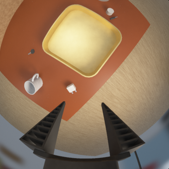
lens-to-plug at (113, 18) distance ... 24 centimetres
lens-to-cap at (109, 11) distance ... 21 centimetres
lens-to-key at (32, 51) distance ... 30 centimetres
